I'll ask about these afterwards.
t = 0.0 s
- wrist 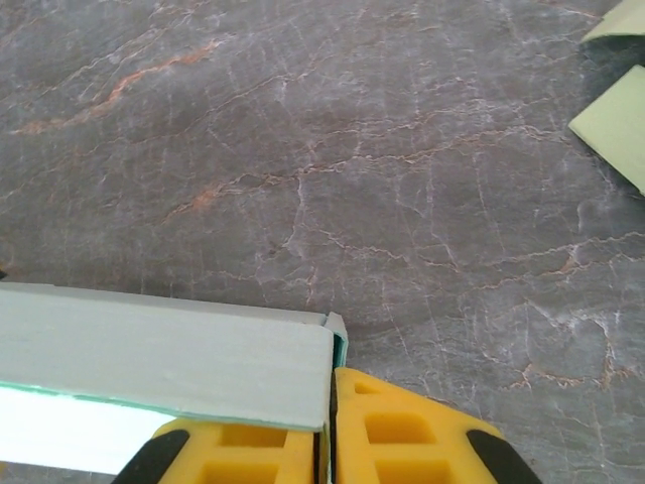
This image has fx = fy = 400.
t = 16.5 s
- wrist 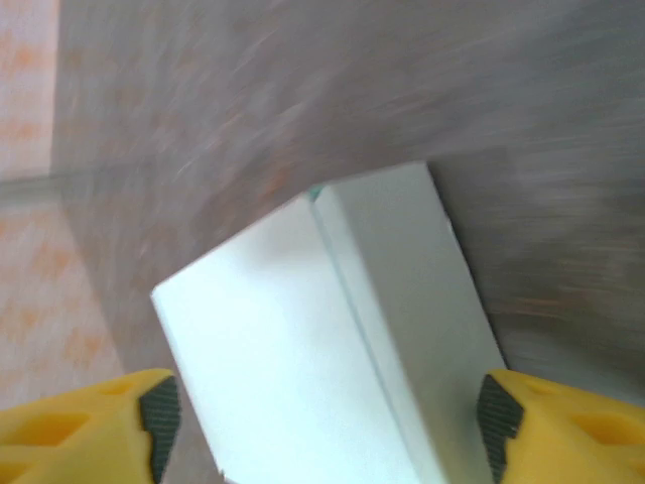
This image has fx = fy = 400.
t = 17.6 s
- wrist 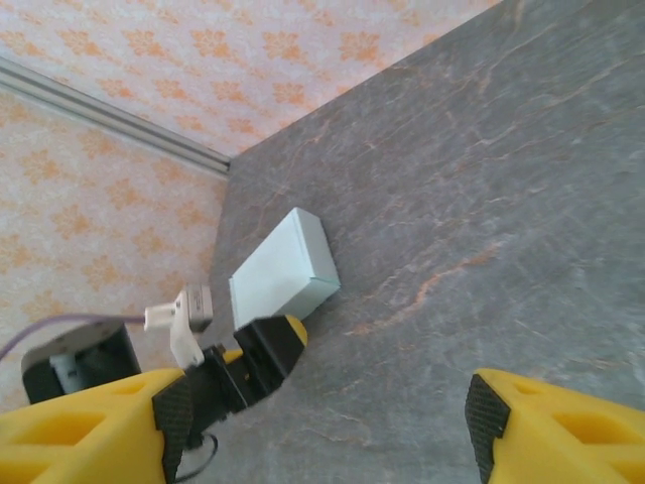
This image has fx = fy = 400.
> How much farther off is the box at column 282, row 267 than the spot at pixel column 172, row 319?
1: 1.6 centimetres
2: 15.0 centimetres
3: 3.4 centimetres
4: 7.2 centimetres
4
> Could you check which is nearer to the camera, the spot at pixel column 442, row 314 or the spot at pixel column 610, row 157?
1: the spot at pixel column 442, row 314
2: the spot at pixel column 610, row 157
2
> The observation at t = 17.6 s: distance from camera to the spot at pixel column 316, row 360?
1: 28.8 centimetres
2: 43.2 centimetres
2
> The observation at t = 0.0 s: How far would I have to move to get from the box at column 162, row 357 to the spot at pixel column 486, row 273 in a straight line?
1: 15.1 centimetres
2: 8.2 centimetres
1
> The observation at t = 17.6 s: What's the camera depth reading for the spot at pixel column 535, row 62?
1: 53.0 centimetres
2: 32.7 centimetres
2
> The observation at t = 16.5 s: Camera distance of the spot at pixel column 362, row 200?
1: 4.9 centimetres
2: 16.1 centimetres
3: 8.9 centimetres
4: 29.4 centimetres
3
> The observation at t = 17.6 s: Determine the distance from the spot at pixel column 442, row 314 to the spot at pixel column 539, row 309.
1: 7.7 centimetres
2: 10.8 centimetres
1
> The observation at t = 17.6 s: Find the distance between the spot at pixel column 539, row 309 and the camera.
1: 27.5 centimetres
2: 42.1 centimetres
1
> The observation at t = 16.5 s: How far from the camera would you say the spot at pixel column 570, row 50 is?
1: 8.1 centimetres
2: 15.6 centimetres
1
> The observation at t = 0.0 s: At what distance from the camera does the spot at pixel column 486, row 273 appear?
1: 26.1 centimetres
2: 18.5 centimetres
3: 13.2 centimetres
2
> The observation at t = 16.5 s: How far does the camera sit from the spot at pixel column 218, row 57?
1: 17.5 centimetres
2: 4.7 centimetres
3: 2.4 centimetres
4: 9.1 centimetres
1
